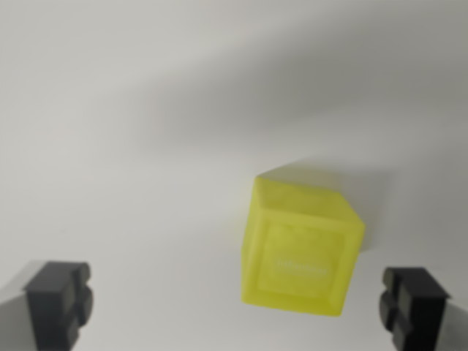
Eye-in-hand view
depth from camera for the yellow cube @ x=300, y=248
around 19.2 centimetres
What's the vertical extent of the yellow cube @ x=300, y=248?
around 5.4 centimetres
